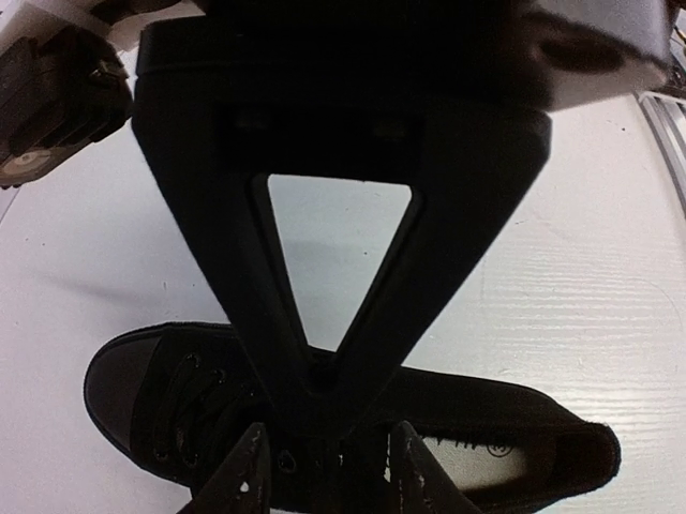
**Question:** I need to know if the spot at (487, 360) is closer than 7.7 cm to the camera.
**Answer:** no

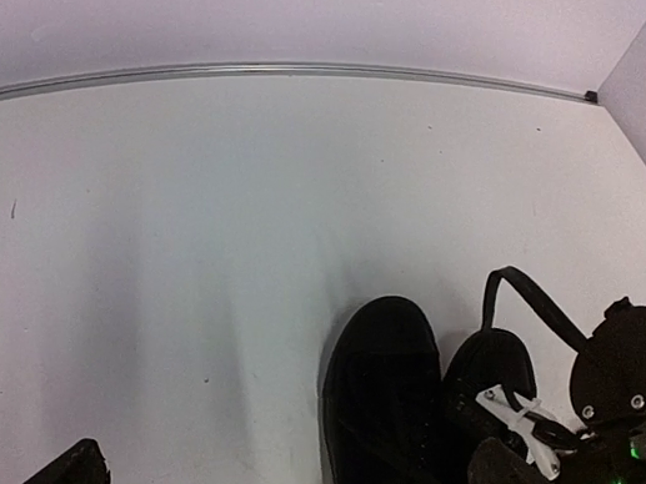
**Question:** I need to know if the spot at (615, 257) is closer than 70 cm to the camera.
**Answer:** yes

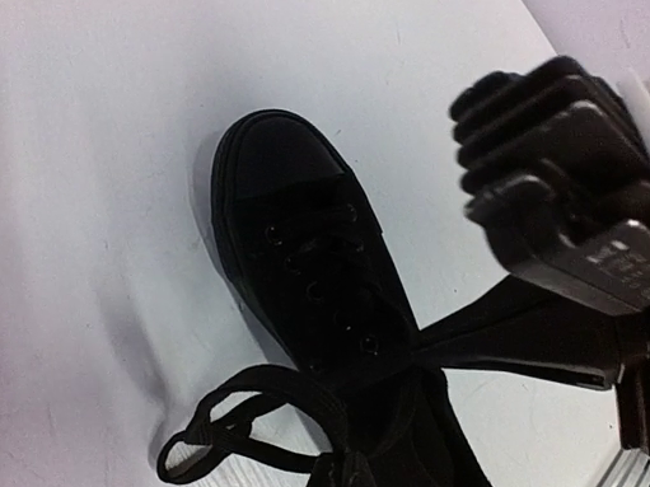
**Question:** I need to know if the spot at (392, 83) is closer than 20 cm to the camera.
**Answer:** no

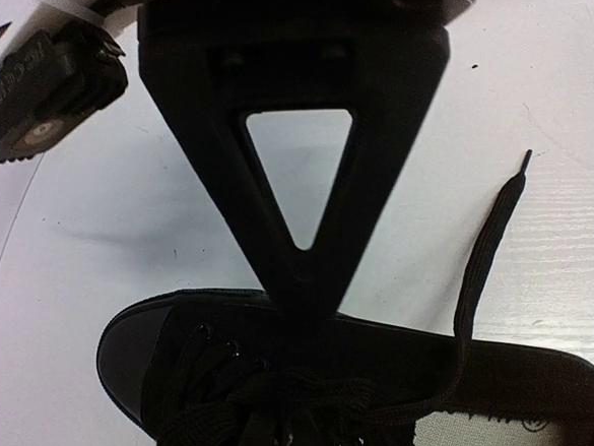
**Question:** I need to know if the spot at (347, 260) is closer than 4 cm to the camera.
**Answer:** no

